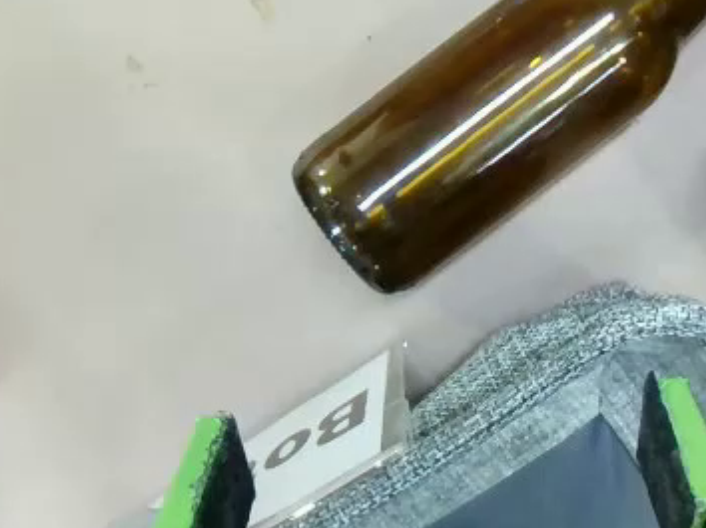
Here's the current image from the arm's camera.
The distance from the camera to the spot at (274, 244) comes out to twenty-six centimetres.
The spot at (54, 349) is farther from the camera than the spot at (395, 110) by seven centimetres.
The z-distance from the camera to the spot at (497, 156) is nineteen centimetres.
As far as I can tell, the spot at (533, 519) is twenty-three centimetres from the camera.
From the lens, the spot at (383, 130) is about twenty centimetres away.
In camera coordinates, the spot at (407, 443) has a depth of eighteen centimetres.
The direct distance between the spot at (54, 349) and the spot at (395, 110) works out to seventeen centimetres.
